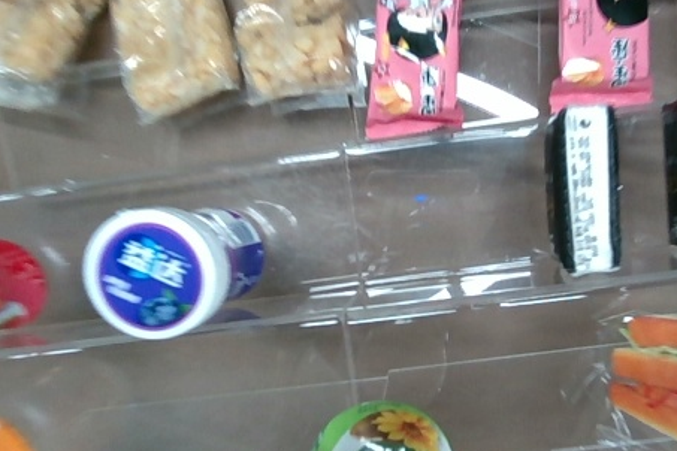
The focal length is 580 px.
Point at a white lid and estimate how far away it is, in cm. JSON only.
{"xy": [211, 257], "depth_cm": 23.6}
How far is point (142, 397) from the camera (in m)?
0.42
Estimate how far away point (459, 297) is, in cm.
39.9
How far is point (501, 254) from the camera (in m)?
0.40
